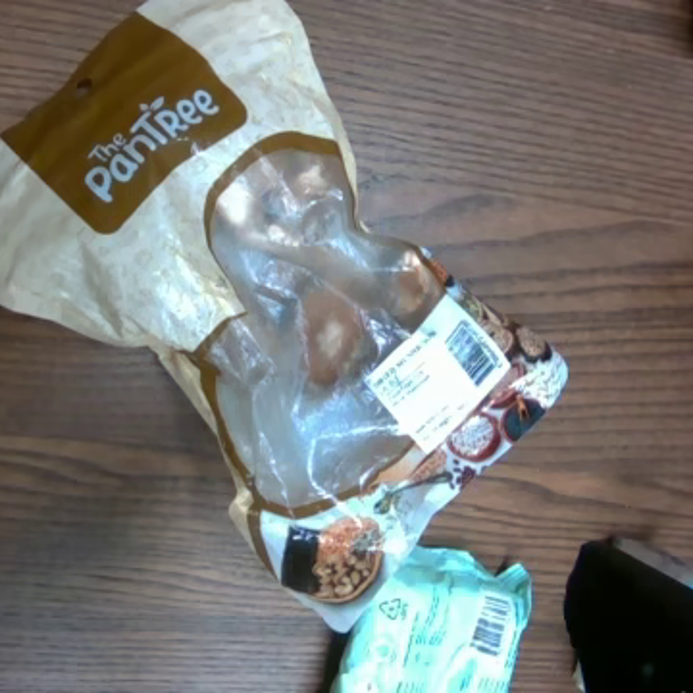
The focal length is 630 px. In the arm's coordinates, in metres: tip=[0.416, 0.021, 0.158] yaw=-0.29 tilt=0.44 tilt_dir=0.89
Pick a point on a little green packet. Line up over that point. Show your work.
Little green packet: at (443, 622)
Spot straight below the gripper: (190, 409)
Gap right in the picture ≈ 0.103 m
Gap up in the picture ≈ -0.087 m
Picture right, in the arm's axes = (cos(yaw), sin(yaw)) = (cos(-0.29), sin(-0.29)) = (0.958, -0.286)
Picture up, in the arm's axes = (-sin(yaw), cos(yaw)) = (0.286, 0.958)
Move = gap right * picture right + gap up * picture up = 0.103 * (0.958, -0.286) + (-0.087) * (0.286, 0.958) = (0.074, -0.113) m
Goal = tip + move = (0.416, 0.021) + (0.074, -0.113) = (0.490, -0.092) m
Distance to move = sqrt(0.074^2 + (-0.113)^2) = 0.135 m
Lined up before the move (within 0.02 m)? 0.135 >= 0.02, so no
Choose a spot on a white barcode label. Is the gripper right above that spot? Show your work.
White barcode label: at (436, 378)
Spot straight below the gripper: (190, 409)
Gap right in the picture ≈ 0.088 m
Gap up in the picture ≈ 0.017 m
Picture right, in the arm's axes = (cos(yaw), sin(yaw)) = (cos(-0.29), sin(-0.29)) = (0.958, -0.286)
Picture up, in the arm's axes = (-sin(yaw), cos(yaw)) = (0.286, 0.958)
Move = gap right * picture right + gap up * picture up = 0.088 * (0.958, -0.286) + 0.017 * (0.286, 0.958) = (0.089, -0.009) m
Goal = tip + move = (0.416, 0.021) + (0.089, -0.009) = (0.505, 0.012) m
Distance to move = sqrt(0.089^2 + (-0.009)^2) = 0.089 m
Lined up (within 0.02 m)? 0.089 >= 0.02, so no
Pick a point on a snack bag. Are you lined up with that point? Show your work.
Snack bag: at (143, 220)
Spot straight below the gripper: (190, 409)
Gap right in the picture ≈ -0.018 m
Gap up in the picture ≈ 0.069 m
Picture right, in the arm's axes = (cos(yaw), sin(yaw)) = (cos(-0.29), sin(-0.29)) = (0.958, -0.286)
Picture up, in the arm's axes = (-sin(yaw), cos(yaw)) = (0.286, 0.958)
Move = gap right * picture right + gap up * picture up = -0.018 * (0.958, -0.286) + 0.069 * (0.286, 0.958) = (0.002, 0.071) m
Goal = tip + move = (0.416, 0.021) + (0.002, 0.071) = (0.418, 0.092) m
Distance to move = sqrt(0.002^2 + 0.071^2) = 0.071 m
Lined up (within 0.02 m)? 0.071 >= 0.02, so no
